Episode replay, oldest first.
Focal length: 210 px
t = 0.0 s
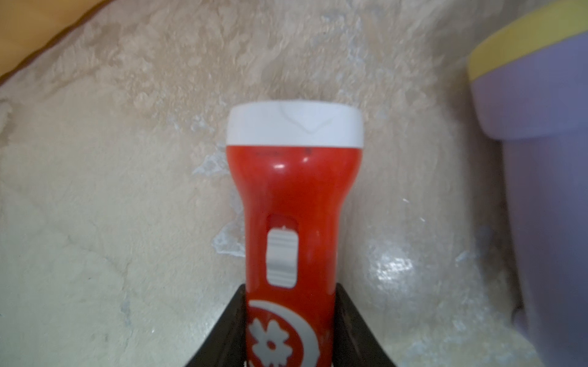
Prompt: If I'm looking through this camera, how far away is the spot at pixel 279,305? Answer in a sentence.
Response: Relative to the camera, the spot at pixel 279,305 sits at a depth of 7.2 cm.

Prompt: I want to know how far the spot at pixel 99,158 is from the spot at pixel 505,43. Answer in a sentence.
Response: distance from the spot at pixel 99,158 to the spot at pixel 505,43 is roughly 18.6 cm

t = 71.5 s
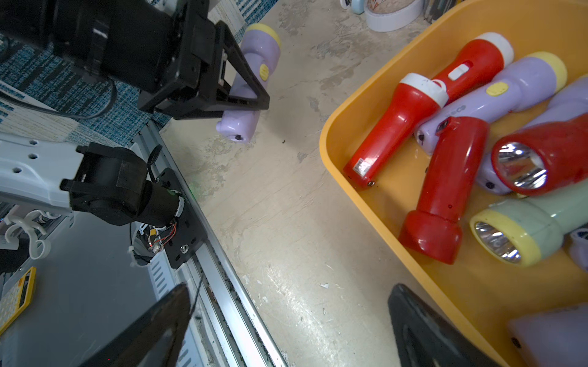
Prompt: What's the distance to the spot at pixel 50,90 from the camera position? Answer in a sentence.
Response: Seen from the camera, the spot at pixel 50,90 lies at a depth of 43.3 cm.

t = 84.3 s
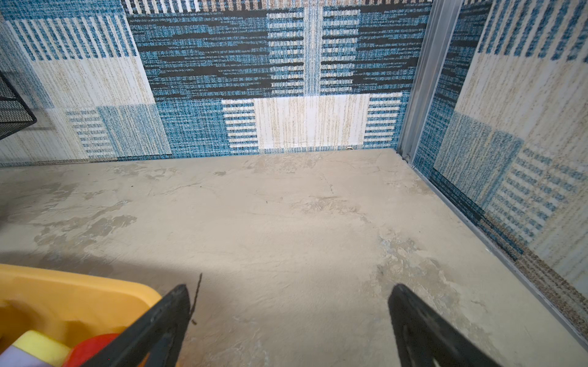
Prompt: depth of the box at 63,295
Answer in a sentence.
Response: The distance between the lens and the box at 63,295 is 16.0 cm.

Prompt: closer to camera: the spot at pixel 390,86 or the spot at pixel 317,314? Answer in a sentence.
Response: Out of the spot at pixel 390,86 and the spot at pixel 317,314, closest to the camera is the spot at pixel 317,314.

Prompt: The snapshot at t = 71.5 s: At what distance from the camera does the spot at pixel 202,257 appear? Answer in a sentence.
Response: Relative to the camera, the spot at pixel 202,257 sits at a depth of 32.4 cm.

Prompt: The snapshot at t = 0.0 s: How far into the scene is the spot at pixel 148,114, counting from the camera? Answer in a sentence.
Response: The spot at pixel 148,114 lies at roughly 11.1 cm from the camera.

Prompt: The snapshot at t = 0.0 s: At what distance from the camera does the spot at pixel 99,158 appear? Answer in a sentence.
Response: The range from the camera to the spot at pixel 99,158 is 11.7 cm.

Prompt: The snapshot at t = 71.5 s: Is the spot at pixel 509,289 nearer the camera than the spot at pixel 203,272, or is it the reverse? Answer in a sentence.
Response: In the depth comparison of the spot at pixel 509,289 and the spot at pixel 203,272, the closer one is the spot at pixel 509,289.

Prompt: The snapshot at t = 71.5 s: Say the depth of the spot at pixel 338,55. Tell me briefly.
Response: The depth of the spot at pixel 338,55 is 37.0 cm.

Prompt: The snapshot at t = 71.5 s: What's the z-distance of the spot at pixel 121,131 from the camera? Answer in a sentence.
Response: The z-distance from the camera to the spot at pixel 121,131 is 54.5 cm.

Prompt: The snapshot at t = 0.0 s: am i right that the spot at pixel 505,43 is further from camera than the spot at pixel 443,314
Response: No

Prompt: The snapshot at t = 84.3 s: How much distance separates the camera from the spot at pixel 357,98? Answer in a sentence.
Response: The z-distance from the camera to the spot at pixel 357,98 is 45.4 cm.

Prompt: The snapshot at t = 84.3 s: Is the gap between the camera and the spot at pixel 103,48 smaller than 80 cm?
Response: Yes

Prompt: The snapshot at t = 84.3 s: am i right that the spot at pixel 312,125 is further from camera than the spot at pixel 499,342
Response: Yes

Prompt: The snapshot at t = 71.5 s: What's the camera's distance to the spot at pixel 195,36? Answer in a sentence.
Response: The distance from the camera to the spot at pixel 195,36 is 15.9 cm.

